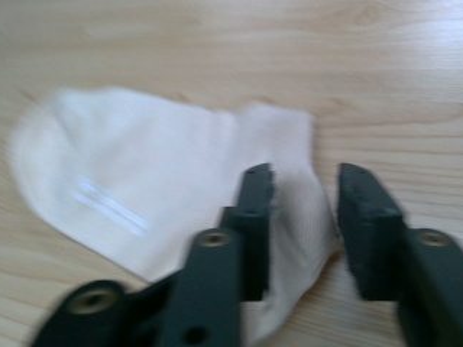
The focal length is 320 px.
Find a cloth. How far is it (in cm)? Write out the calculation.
Pixel: (130, 159)
Edge pixels: (126, 268), (222, 110)
Apparent size = √((222 − 126)² + (268 − 110)²) = 185 px
Actual size ≈ 8.3 cm
Distance from the camera = focal length × actual size / apparent size = 320 × 8.3 / 185 = 14.4 cm
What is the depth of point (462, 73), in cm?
13.1
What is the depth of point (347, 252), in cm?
8.7
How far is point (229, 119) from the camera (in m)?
0.15
